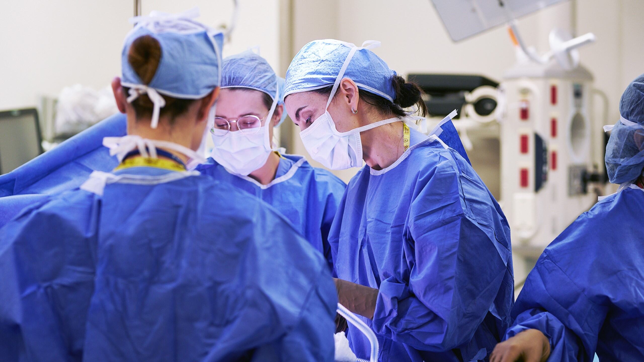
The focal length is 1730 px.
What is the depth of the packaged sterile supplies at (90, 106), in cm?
478.9
